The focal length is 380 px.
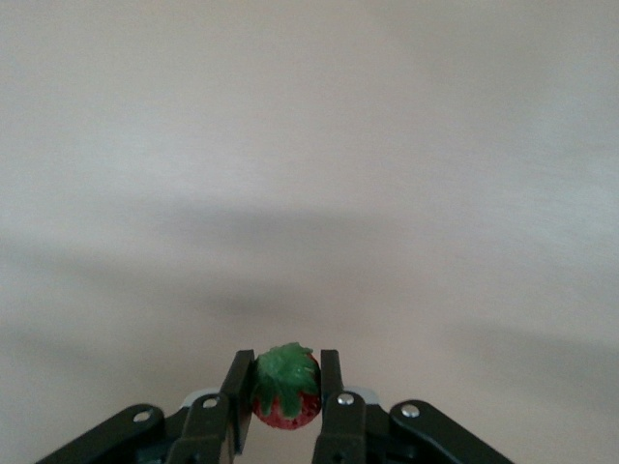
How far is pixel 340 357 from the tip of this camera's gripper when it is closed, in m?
0.166

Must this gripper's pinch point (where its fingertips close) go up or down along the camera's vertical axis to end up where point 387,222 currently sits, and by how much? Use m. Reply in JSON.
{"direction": "up", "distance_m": 0.068}

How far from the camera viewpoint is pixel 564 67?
0.267 meters

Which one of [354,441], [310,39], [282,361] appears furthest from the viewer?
[310,39]

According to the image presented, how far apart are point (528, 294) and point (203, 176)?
0.951 ft

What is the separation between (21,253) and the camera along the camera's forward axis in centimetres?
41.0

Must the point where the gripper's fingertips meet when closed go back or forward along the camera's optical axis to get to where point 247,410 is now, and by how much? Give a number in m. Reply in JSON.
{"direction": "back", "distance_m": 0.027}

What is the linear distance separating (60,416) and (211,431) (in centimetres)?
41.8

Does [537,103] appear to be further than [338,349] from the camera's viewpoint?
No

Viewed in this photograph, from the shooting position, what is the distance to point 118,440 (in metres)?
0.098

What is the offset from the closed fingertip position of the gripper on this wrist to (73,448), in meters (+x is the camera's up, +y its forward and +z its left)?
(0.004, -0.068, 0.051)

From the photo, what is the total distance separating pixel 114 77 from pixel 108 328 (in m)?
0.253

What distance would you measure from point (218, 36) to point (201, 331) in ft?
0.895

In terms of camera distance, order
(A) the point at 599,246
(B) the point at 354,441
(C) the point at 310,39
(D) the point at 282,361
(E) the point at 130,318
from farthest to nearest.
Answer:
(E) the point at 130,318 > (C) the point at 310,39 > (A) the point at 599,246 > (D) the point at 282,361 > (B) the point at 354,441

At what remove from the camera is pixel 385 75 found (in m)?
0.300

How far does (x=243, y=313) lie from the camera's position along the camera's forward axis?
34.2 cm

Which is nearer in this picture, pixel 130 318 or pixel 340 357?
pixel 340 357

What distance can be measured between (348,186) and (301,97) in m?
0.087

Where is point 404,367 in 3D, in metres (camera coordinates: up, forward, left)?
(-0.110, 0.307, -0.076)

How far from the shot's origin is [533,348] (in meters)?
0.281

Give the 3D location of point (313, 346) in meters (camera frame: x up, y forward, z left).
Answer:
(-0.099, 0.326, -0.002)

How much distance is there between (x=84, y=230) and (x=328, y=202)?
261 mm

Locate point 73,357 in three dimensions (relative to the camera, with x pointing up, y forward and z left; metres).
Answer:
(-0.132, 0.396, 0.255)

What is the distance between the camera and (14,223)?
411 millimetres

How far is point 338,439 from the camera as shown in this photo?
0.092 meters

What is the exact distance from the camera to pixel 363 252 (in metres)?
0.312
